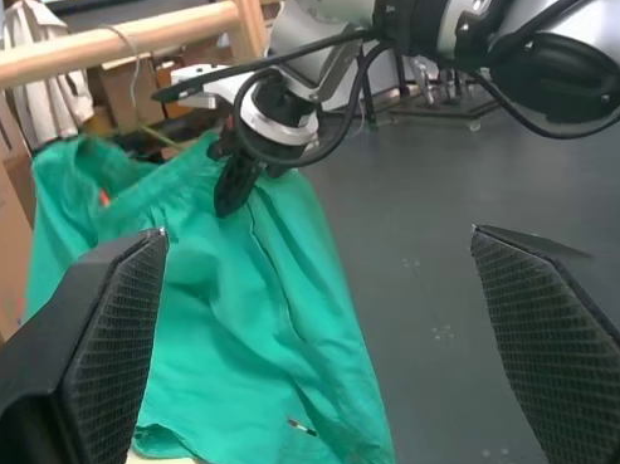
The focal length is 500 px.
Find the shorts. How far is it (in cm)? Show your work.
Pixel: (242, 311)
Opposite edges: (211, 131), (211, 463)
Span in the image = 463 - 131 = 332 px
Actual span ≈ 25.0 cm
Depth = focal length × actual span / span in the image = 500 × 25.0 / 332 = 37.7 cm
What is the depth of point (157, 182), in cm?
38.5
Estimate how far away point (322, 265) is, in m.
0.399
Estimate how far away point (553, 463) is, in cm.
7.6
